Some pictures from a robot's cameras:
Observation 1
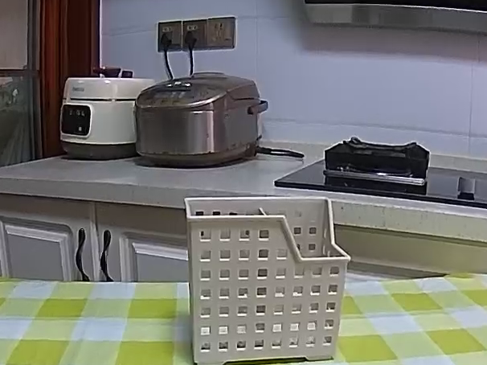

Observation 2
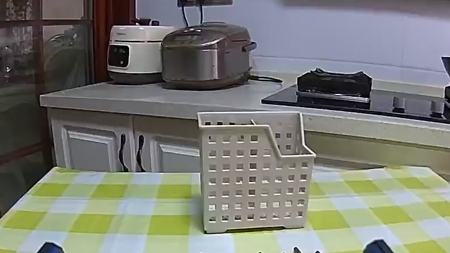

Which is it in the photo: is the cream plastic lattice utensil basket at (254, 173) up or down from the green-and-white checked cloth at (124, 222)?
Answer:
up
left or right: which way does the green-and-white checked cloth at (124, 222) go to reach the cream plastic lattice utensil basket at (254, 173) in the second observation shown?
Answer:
right
